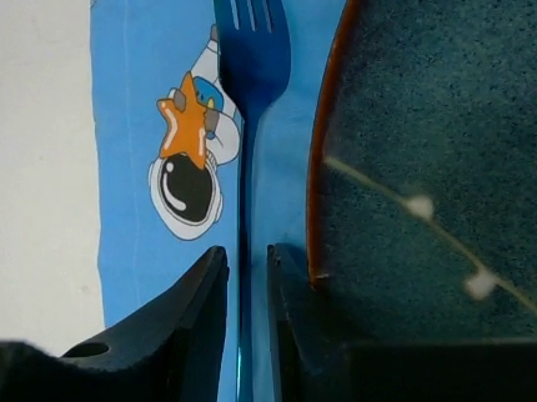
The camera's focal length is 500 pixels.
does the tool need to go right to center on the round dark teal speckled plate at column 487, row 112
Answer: yes
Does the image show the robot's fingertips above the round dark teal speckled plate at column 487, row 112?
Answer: no
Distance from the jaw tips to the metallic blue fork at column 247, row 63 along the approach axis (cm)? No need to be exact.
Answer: about 5 centimetres
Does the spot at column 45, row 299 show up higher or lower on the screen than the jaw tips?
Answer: lower
